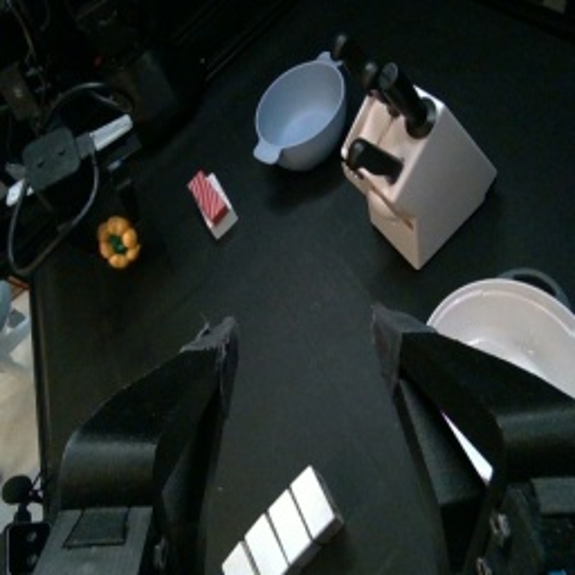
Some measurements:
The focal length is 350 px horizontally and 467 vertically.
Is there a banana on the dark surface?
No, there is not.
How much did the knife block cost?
The photo cannot show its price.
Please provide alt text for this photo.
A robotic gripper is positioned above a dark tabletop holding a knife block, bowls and several small objects.
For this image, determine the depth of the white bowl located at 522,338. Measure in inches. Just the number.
11.0
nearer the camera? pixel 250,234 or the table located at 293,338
table located at 293,338
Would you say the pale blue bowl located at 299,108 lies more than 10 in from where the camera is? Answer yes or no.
Yes.
